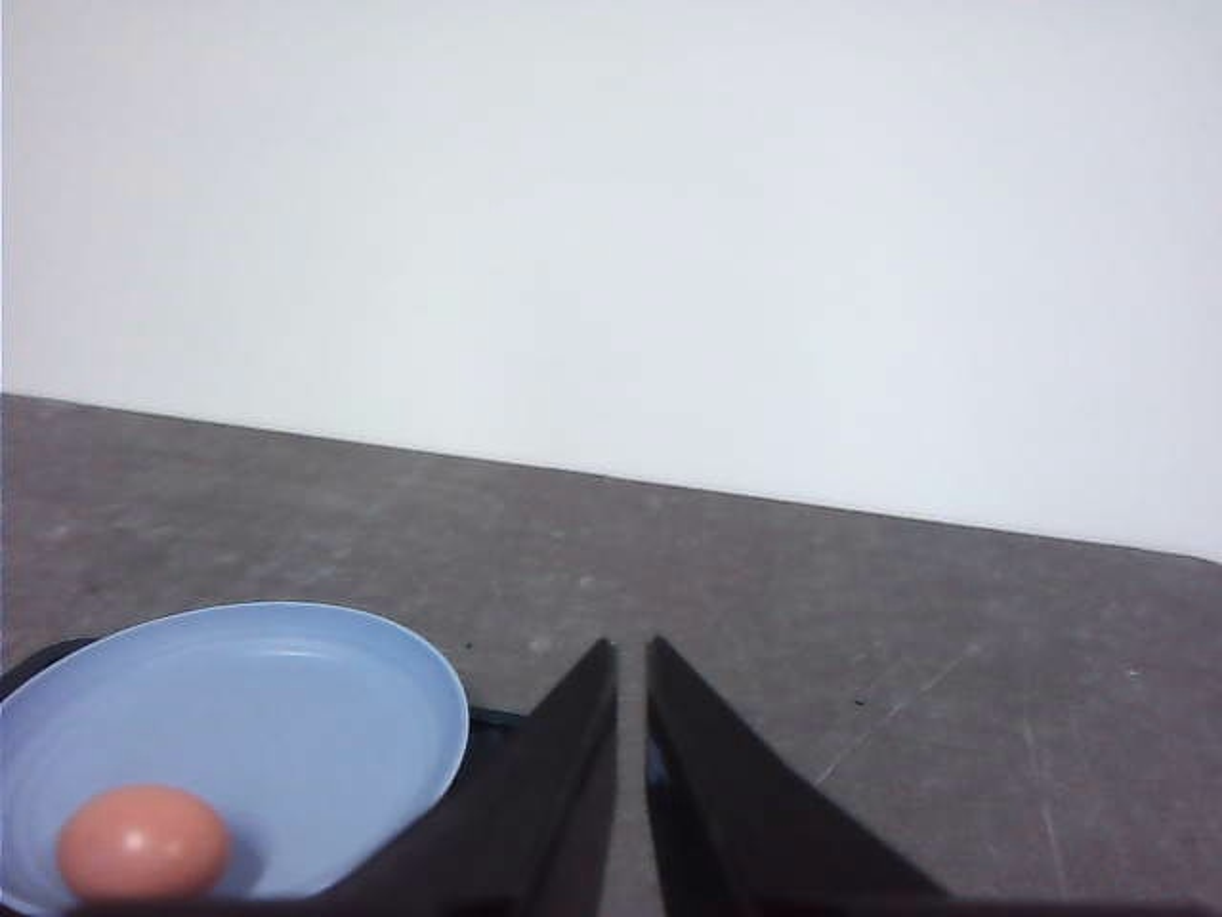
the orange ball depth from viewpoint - 29.9 centimeters.
